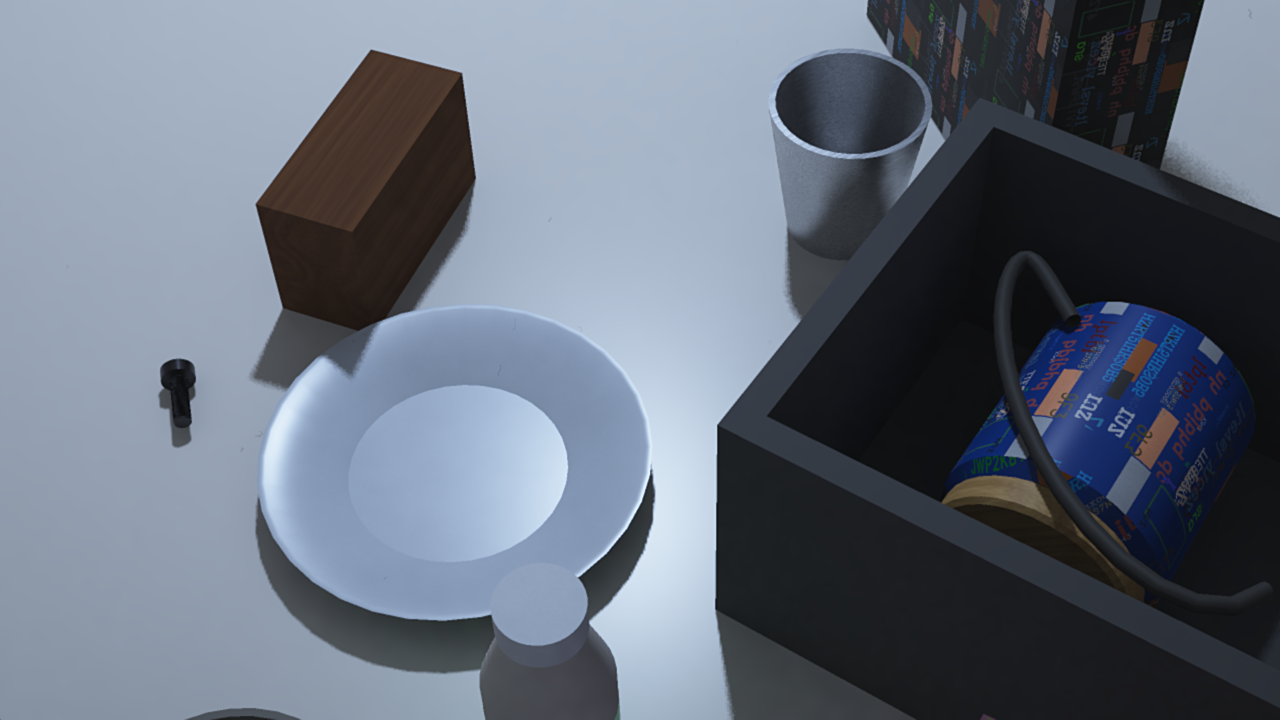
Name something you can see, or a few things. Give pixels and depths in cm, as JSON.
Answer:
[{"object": "block", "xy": [368, 190], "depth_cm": 79.7}, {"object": "cup", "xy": [845, 121], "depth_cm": 85.9}]

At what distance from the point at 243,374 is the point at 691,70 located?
11.16 inches

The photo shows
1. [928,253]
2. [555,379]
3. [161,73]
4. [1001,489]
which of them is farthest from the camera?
[161,73]

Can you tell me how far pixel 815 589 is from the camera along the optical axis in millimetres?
680

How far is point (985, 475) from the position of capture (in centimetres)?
68.0

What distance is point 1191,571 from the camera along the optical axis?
73.7 centimetres

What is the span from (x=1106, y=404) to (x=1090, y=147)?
0.111 metres

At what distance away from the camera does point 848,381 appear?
0.714 meters

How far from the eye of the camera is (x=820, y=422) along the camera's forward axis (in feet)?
2.313

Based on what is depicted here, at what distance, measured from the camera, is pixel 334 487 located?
770mm

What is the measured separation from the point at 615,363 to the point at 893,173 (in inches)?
5.83

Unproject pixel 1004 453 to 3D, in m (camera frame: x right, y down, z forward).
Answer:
(0.134, 0.034, 0.675)

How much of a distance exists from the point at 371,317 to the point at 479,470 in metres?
0.096

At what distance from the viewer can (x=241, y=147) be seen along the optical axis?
0.915m

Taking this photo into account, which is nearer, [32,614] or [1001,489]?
[1001,489]

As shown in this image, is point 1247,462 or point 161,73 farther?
point 161,73

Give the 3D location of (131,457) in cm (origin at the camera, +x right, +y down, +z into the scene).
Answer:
(-21.9, 4.2, 79.2)

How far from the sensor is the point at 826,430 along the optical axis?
0.717 m
